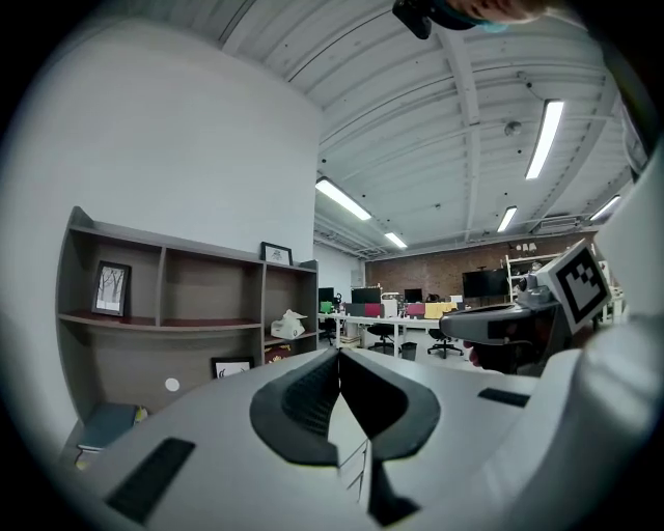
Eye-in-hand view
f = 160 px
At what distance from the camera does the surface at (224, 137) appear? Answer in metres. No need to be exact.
approximately 0.50m
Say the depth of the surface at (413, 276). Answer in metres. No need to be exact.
approximately 4.78m
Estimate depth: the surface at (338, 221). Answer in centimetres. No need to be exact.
approximately 350cm
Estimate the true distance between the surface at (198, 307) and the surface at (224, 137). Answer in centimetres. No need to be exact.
approximately 74cm
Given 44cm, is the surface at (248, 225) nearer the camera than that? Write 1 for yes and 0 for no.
0
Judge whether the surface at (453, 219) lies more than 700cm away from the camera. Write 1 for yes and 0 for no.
0
